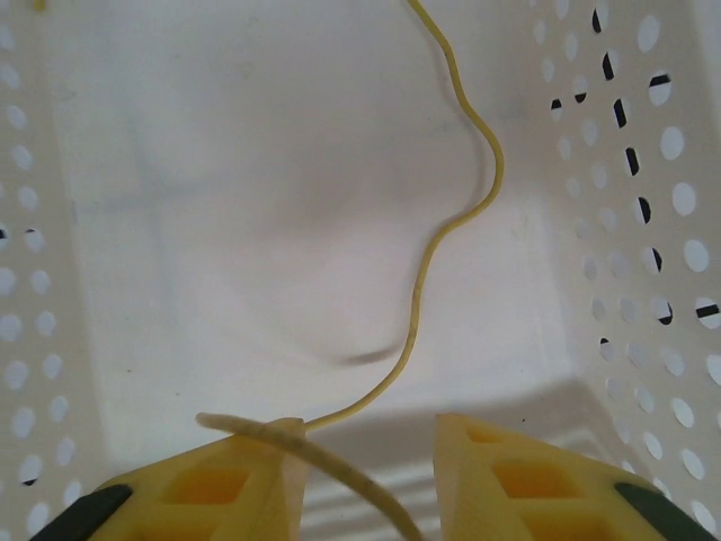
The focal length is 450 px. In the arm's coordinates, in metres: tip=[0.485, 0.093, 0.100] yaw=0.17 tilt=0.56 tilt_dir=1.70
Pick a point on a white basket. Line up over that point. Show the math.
White basket: pixel (256, 169)
Going straight down, the gripper lands at: (363, 383)
Error right in the picture ≈ -0.041 m
Error up in the picture ≈ 0.085 m
Picture right, in the arm's axes = (cos(yaw), sin(yaw)) = (cos(0.17), sin(0.17)) = (0.986, 0.169)
Picture up, in the arm's axes = (-sin(yaw), cos(yaw)) = (-0.169, 0.986)
Move = error right * picture right + error up * picture up = -0.041 * (0.986, 0.169) + 0.085 * (-0.169, 0.986) = (-0.055, 0.077) m
New position = tip + move = (0.485, 0.093) + (-0.055, 0.077) = (0.430, 0.170) m
Distance to move = sqrt((-0.055)^2 + 0.077^2) = 0.095 m
Lined up to begin with (within 0.02 m)? 0.095 >= 0.02, so no
